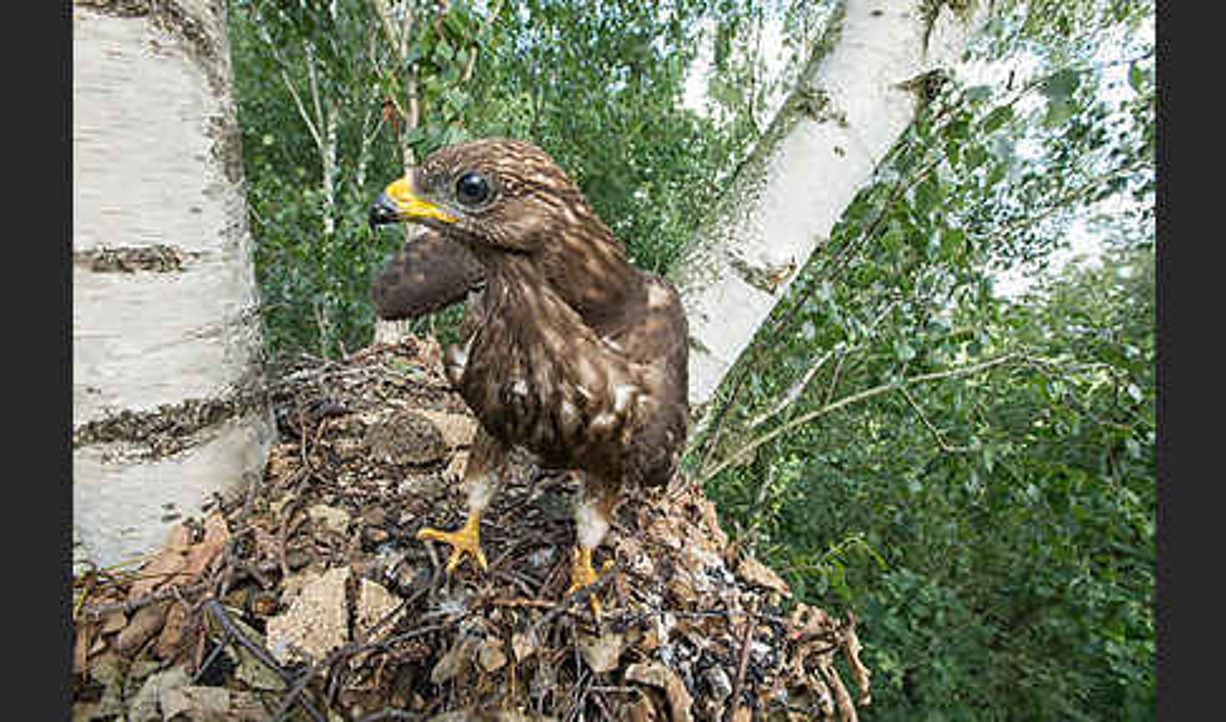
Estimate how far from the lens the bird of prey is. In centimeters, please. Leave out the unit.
45.3
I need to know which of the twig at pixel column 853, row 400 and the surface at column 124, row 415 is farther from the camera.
twig at pixel column 853, row 400
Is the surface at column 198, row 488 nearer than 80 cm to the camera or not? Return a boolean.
true
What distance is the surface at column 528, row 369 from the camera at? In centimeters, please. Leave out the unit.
45.6
